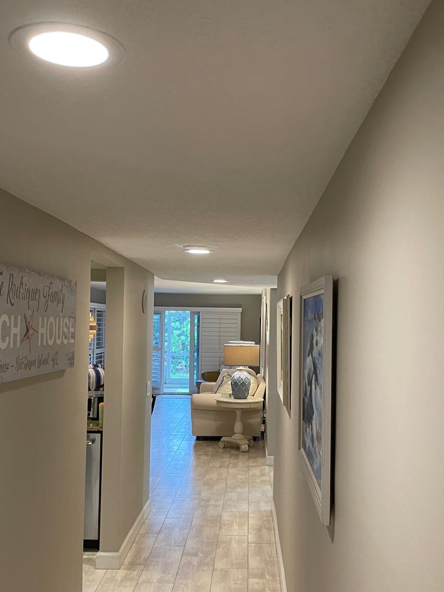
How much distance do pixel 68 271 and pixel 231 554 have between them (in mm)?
2635

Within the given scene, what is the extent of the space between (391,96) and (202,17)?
378 mm

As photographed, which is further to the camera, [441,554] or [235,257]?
[235,257]

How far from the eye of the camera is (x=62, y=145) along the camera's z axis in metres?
1.60

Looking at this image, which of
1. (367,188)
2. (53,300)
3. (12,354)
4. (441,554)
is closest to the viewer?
(441,554)

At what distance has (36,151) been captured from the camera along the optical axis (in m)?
1.68

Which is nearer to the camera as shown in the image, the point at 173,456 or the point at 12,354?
the point at 12,354

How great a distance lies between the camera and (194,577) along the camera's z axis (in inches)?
156

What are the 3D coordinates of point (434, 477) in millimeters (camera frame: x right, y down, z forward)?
(289, 247, 781)

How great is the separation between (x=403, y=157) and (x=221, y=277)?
5177 mm

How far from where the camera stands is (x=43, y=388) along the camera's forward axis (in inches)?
104

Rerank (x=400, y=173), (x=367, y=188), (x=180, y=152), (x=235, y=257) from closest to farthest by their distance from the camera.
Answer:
(x=400, y=173)
(x=367, y=188)
(x=180, y=152)
(x=235, y=257)

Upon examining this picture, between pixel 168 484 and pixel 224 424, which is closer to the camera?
pixel 168 484

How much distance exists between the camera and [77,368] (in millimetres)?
3194

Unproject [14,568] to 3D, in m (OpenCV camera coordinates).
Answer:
(-0.83, 1.09, 2.32)

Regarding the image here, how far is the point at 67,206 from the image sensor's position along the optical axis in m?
2.45

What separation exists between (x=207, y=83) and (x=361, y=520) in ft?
3.17

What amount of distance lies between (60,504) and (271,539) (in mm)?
2330

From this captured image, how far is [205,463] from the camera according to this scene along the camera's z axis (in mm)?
7260

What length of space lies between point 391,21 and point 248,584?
380 centimetres

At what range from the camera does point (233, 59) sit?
105 centimetres

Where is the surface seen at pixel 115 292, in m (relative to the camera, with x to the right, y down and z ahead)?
(-0.78, -0.02, 4.32)

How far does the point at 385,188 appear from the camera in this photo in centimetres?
110
